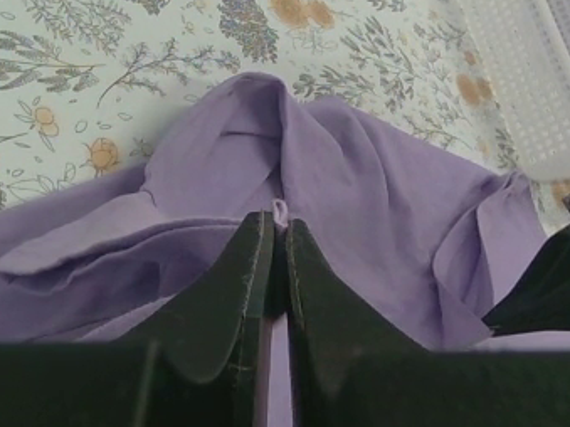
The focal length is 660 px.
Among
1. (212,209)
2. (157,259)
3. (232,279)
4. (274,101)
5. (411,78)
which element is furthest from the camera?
(411,78)

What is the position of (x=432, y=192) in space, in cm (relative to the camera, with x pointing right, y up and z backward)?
(13.1, 1.9, -58.8)

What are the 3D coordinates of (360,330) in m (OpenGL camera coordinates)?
(0.009, -0.014, -0.084)

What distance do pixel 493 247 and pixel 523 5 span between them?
270mm

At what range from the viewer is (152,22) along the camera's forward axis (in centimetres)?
42.5

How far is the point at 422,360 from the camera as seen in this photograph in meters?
0.033

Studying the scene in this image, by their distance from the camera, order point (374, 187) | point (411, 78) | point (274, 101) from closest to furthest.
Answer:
1. point (274, 101)
2. point (374, 187)
3. point (411, 78)

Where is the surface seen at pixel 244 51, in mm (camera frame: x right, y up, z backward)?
(-30, 120, -477)

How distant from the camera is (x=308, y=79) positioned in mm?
518

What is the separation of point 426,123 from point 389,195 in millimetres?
116

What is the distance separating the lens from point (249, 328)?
0.084 meters

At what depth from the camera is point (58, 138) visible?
1.153 ft

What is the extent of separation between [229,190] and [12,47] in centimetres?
15.2

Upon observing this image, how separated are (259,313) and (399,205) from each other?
1.517 feet

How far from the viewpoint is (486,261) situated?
57.8cm

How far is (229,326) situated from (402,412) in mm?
55

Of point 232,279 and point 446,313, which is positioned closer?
point 232,279

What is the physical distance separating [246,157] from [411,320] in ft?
0.586

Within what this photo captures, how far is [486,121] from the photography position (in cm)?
70.9

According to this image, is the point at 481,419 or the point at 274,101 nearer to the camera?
the point at 481,419

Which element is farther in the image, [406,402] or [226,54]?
[226,54]

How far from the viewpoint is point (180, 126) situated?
375mm

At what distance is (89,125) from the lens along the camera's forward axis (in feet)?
1.205
